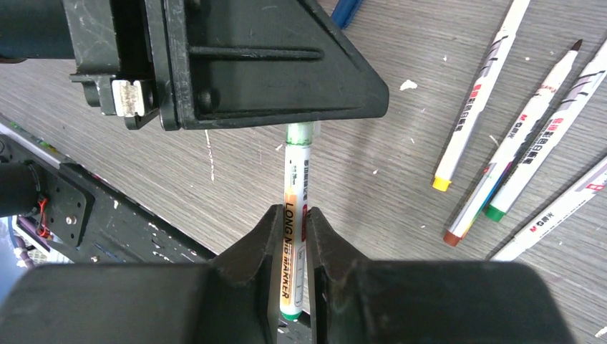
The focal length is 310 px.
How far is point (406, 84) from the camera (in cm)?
20.8
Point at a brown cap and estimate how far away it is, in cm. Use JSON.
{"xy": [452, 239], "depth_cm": 19.6}
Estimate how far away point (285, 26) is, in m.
0.107
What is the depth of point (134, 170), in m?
0.318
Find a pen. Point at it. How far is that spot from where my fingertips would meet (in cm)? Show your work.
Where the fingertips would meet: at (293, 213), depth ≈ 14.9 cm
Pen: at (534, 110), depth ≈ 17.3 cm
Ahead = object depth - fingertip depth = 17.3 - 14.9 = 2.4 cm
Right of the fingertips ≈ 13.6 cm
Down from the fingertips ≈ -5.5 cm
Straight-line distance = sqrt(ahead^2 + right^2 + down^2) = sqrt(2.4^2 + 13.6^2 + (-5.5)^2) = 14.9 cm
